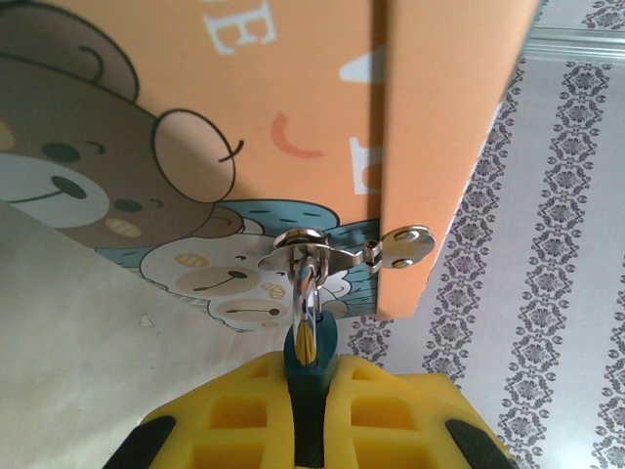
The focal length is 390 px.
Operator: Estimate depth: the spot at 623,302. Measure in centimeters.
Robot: Approximately 60.7 centimeters.
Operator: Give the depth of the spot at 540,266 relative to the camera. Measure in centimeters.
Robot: Approximately 64.2 centimeters.
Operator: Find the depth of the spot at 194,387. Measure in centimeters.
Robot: Approximately 23.7 centimeters.
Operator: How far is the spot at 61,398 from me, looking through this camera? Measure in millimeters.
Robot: Approximately 138 millimeters.
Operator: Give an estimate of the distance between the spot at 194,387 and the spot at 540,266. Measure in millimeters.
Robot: Approximately 617 millimeters.
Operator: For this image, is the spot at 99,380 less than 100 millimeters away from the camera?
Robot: Nope.
